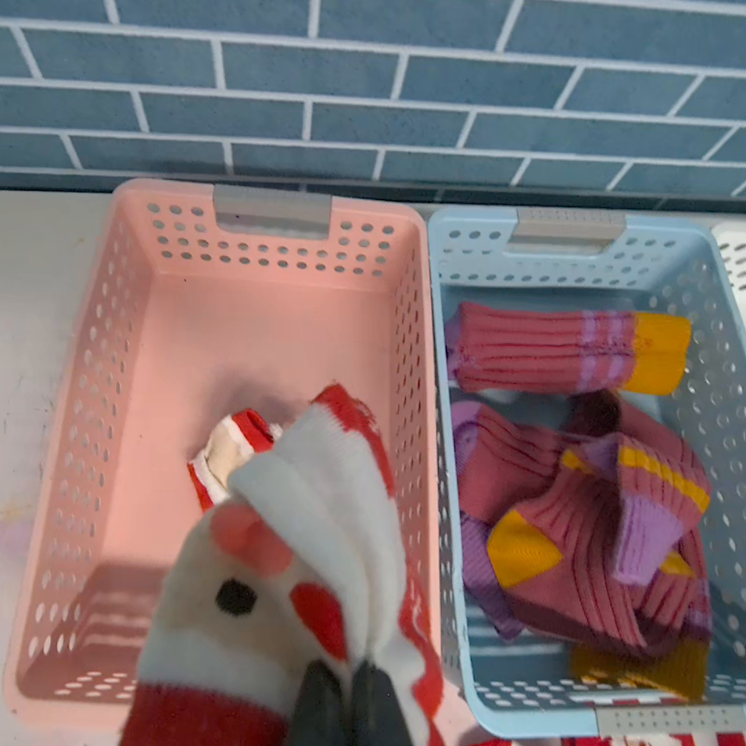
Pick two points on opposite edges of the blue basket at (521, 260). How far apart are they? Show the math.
Actual span ≈ 29.9 cm
Opposite edges: (632, 215), (649, 732)
Apparent span = √((649 - 632)² + (732 - 215)²) = 517 px
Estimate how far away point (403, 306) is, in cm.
37.9
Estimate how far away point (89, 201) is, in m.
0.438
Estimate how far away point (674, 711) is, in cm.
26.6
